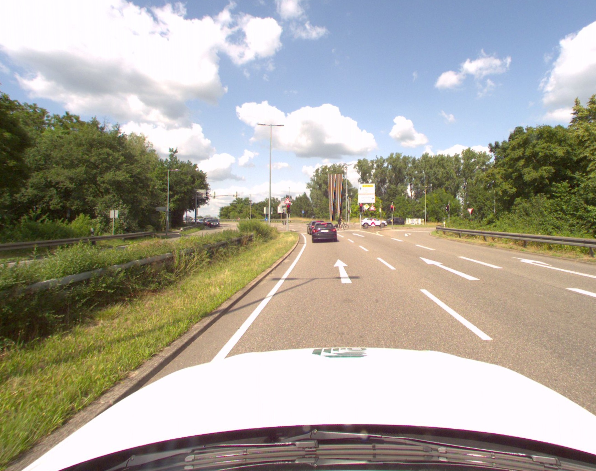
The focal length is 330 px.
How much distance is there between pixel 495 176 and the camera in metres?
30.4

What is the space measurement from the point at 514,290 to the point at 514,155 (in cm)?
2807

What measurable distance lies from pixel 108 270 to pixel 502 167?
36.9m

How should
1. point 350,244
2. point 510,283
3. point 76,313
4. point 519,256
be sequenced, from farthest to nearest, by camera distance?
point 350,244
point 519,256
point 510,283
point 76,313

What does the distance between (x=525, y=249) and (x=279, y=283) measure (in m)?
12.3

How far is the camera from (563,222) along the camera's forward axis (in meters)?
16.6

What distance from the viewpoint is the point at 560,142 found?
26057 mm

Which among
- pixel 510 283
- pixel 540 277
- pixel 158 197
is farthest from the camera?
pixel 158 197

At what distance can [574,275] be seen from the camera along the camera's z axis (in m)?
8.04

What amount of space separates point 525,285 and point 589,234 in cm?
917

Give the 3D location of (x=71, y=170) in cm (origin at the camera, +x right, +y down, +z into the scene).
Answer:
(-1778, -515, 2863)

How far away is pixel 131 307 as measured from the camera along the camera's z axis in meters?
5.48

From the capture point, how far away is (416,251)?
48.7 ft

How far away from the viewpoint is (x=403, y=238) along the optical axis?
931 inches

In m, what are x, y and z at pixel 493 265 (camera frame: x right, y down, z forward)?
(6.31, 0.94, 10.08)

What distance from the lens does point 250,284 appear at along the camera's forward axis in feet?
25.4

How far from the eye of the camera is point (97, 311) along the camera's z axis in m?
5.15

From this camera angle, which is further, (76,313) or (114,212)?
(114,212)

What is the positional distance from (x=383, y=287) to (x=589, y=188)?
1546 centimetres

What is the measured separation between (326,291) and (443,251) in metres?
9.63

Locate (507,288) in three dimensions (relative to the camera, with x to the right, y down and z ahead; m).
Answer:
(4.48, 1.11, 6.68)

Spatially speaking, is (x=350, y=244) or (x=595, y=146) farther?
(x=595, y=146)

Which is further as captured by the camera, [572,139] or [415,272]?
[572,139]
